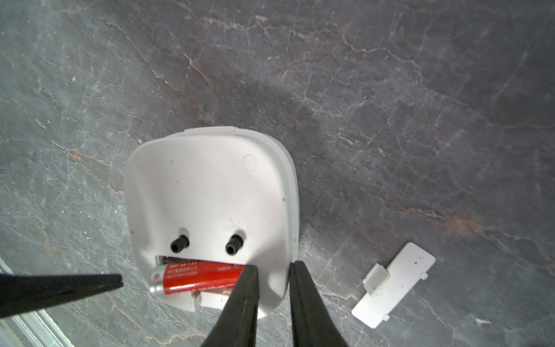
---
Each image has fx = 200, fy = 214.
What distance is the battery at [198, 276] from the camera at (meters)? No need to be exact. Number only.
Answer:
0.10
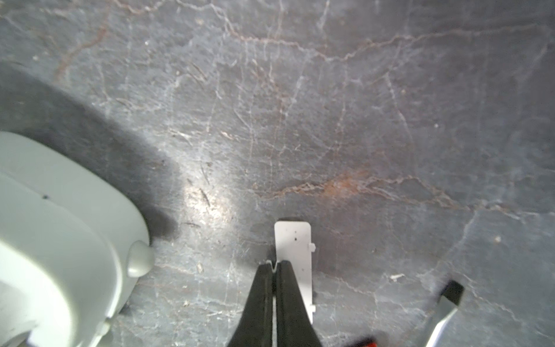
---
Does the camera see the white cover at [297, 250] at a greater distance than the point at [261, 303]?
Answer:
Yes
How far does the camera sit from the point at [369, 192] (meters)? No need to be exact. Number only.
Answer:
0.09
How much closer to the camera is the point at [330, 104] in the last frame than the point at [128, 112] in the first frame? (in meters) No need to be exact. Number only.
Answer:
0.06
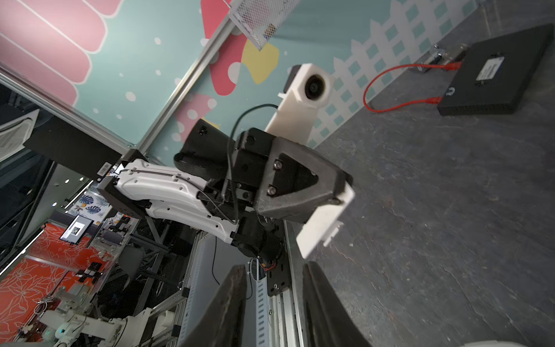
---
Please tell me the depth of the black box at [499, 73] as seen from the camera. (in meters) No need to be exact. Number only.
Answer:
0.34
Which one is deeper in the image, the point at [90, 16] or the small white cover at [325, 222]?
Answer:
point at [90, 16]
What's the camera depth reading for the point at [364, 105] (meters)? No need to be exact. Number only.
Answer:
0.59
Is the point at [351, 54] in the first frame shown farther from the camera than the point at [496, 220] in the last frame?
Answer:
No
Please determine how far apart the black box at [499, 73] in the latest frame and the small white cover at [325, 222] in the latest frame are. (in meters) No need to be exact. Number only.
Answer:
0.46
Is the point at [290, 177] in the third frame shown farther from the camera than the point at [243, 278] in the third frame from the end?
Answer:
Yes
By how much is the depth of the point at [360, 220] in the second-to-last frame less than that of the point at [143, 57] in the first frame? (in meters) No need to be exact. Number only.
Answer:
0.04
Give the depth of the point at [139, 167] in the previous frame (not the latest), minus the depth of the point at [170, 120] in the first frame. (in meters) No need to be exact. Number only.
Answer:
-0.05
